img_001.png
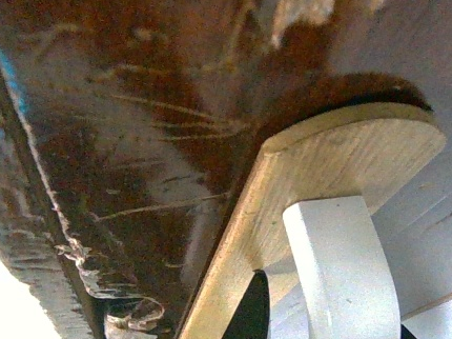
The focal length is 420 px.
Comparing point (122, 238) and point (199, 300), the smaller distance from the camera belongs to point (122, 238).
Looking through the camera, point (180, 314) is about 13.3 centimetres away.
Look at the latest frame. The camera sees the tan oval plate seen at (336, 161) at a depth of 5.8 centimetres.
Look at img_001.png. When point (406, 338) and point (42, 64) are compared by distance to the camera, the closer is point (42, 64).
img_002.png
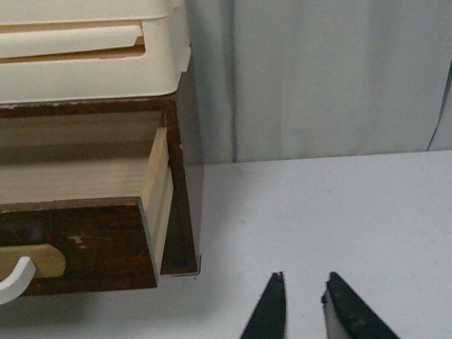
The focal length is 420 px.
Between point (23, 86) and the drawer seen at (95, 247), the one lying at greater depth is point (23, 86).
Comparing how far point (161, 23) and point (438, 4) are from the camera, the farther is point (438, 4).
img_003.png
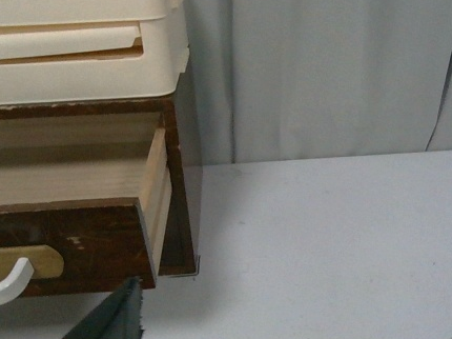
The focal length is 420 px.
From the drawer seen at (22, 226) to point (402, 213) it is 49.2 centimetres.
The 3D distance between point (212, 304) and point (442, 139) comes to 50.2 centimetres.
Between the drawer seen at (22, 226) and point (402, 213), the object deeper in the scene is point (402, 213).
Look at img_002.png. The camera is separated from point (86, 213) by 27.6 centimetres.
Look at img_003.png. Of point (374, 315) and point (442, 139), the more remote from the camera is point (442, 139).
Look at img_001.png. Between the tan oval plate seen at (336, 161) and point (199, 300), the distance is 7.0 centimetres.
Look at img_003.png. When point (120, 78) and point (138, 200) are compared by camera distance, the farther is point (120, 78).
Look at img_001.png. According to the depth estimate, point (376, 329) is 5.9 centimetres from the camera.
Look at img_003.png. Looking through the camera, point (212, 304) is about 45.5 centimetres away.
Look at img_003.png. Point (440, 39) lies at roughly 60.1 centimetres from the camera.
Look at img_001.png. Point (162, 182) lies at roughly 6.3 centimetres from the camera.
